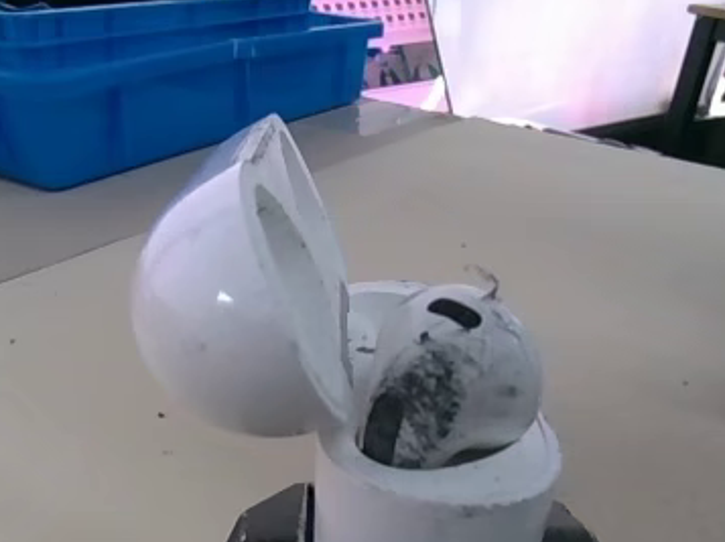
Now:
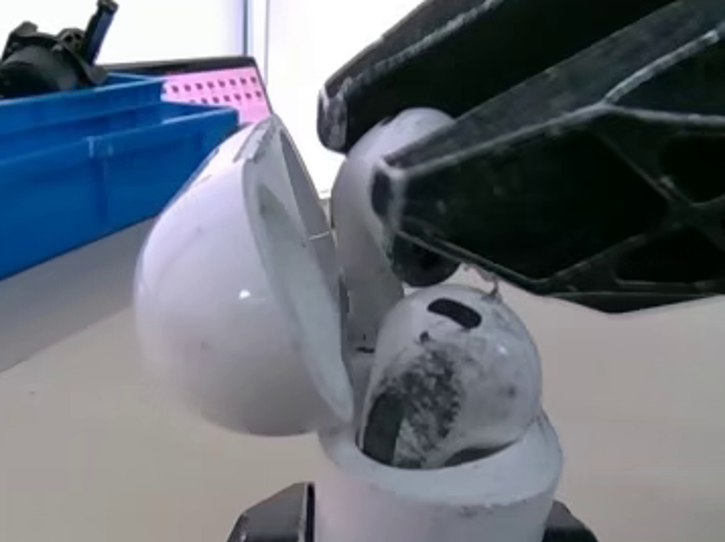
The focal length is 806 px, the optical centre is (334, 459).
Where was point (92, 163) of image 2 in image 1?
[236, 63]
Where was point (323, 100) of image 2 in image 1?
out of view
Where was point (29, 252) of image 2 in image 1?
[172, 143]
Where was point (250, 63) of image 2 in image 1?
out of view
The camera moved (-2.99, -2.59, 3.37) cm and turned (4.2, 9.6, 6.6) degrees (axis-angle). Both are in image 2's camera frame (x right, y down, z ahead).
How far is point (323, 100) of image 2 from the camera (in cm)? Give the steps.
Same point in image 1: out of view, so can't triangulate
Estimated depth ≈ 7.8 cm
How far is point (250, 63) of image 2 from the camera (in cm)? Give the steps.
Same point in image 1: out of view, so can't triangulate
Estimated depth ≈ 110.4 cm
